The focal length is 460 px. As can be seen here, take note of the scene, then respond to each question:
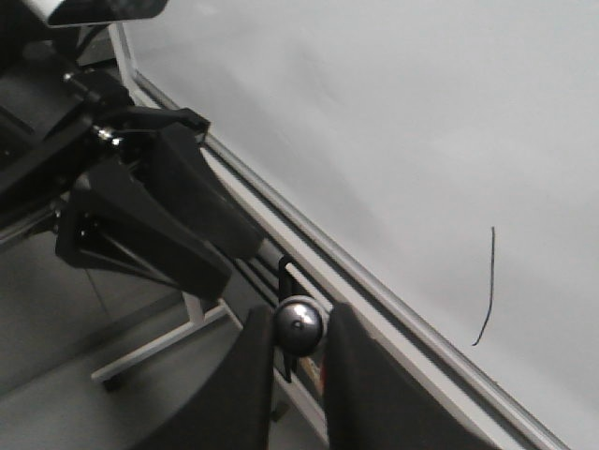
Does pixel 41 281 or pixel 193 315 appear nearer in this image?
pixel 41 281

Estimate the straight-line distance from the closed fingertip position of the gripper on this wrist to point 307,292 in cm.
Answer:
43.9

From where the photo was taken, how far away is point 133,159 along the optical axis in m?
0.211

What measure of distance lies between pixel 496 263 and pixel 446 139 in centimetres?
8.1

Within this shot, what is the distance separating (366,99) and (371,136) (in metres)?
0.026

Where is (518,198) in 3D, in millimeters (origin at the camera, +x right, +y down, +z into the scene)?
(117, -9, 250)

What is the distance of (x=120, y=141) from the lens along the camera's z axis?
0.665 ft

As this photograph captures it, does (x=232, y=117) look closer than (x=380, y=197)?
No

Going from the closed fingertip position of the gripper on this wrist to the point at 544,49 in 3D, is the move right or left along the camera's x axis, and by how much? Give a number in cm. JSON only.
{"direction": "right", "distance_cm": 10.9}

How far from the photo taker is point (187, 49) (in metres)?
0.528

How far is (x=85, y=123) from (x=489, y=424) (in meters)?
0.347

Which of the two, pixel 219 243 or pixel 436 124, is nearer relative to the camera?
pixel 219 243

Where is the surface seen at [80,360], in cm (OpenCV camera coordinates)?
(-61.1, 39.8, 127.0)

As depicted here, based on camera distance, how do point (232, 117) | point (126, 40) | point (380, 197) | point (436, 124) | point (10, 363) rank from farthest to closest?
point (10, 363)
point (126, 40)
point (232, 117)
point (380, 197)
point (436, 124)

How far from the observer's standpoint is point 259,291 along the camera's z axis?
66.1 centimetres

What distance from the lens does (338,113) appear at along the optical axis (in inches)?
13.64

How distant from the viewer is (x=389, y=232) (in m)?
0.352

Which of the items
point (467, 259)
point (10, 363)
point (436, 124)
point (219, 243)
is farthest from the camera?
point (10, 363)

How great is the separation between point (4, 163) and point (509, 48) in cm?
22.9

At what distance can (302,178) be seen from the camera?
429 mm

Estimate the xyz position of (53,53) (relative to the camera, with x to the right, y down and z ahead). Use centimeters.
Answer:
(-10.8, -7.0, 20.0)

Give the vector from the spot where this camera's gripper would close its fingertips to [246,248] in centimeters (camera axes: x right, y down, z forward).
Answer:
(-2.5, -1.7, 8.0)

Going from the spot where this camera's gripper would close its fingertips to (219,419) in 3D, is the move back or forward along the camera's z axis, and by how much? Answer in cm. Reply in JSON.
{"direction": "back", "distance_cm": 5.0}

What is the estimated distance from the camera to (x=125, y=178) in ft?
0.610

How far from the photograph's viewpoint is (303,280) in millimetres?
534

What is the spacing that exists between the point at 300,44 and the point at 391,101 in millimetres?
99

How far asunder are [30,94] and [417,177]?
222 millimetres
